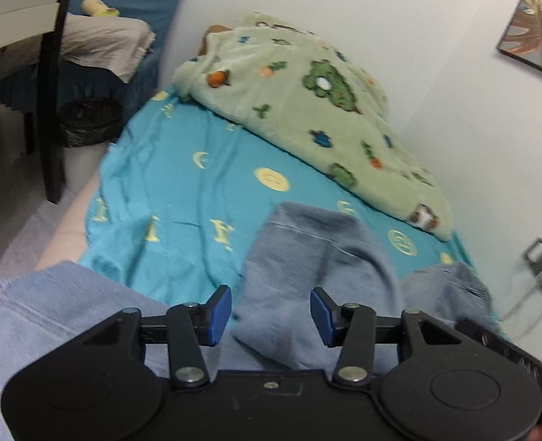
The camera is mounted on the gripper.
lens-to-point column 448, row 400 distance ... 42 mm
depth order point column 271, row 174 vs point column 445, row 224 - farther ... point column 445, row 224
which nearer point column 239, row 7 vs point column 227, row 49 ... point column 227, row 49
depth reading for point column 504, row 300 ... 580 mm
